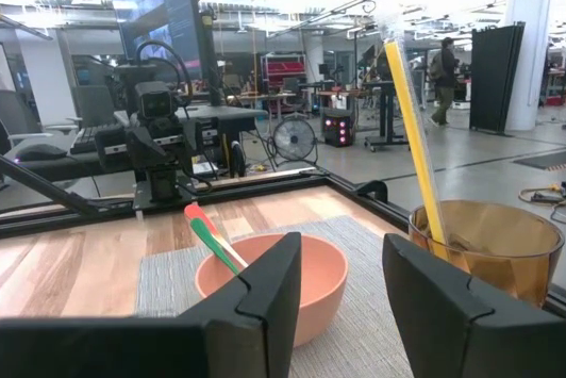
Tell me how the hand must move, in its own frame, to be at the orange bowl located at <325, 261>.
right by 0.4 centimeters / down by 14.0 centimeters / forward by 21.1 centimeters
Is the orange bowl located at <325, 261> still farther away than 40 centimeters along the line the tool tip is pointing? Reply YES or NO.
NO
